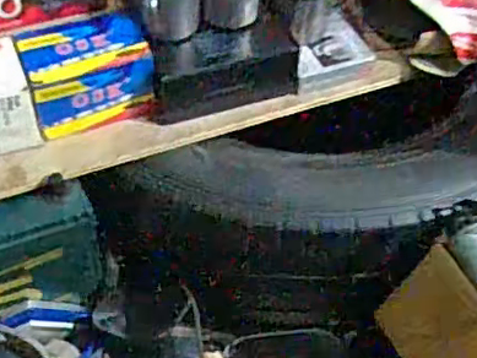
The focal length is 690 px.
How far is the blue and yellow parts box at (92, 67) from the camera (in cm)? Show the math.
Edges: (29, 89), (152, 52)
True size ~ 11.9 cm
Apparent size = sqrt((152 - 29)**2 + (89 - 52)**2) = 128 px
Distance = focal length * true size / apparent size = 690 * 11.9 / 128 = 64.1 cm
